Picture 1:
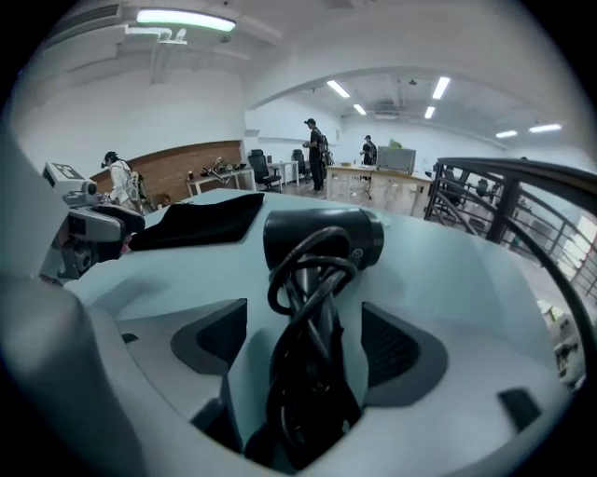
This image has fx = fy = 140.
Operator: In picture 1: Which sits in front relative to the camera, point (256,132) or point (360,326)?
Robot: That would be point (360,326).
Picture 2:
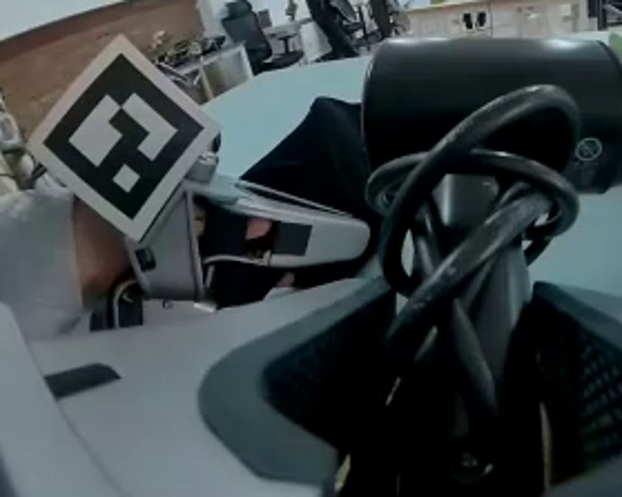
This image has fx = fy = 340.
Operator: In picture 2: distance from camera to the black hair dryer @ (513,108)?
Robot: Roughly 7.7 centimetres from the viewpoint.
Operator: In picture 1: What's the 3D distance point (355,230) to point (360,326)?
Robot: The distance is about 9.3 centimetres.
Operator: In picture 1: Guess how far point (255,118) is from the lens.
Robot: The depth is 281.6 centimetres.
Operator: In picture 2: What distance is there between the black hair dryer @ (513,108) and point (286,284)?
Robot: 21.0 centimetres
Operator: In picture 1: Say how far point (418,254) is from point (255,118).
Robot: Somewhere around 414.2 centimetres.
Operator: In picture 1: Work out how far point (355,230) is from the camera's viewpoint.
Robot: Estimated at 14.1 centimetres.
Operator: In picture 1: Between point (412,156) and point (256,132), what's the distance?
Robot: The distance is about 336.0 centimetres.
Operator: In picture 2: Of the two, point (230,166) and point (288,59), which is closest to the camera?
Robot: It's point (230,166).
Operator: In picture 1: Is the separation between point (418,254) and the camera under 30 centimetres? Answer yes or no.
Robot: yes
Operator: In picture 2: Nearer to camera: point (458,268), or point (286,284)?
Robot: point (458,268)
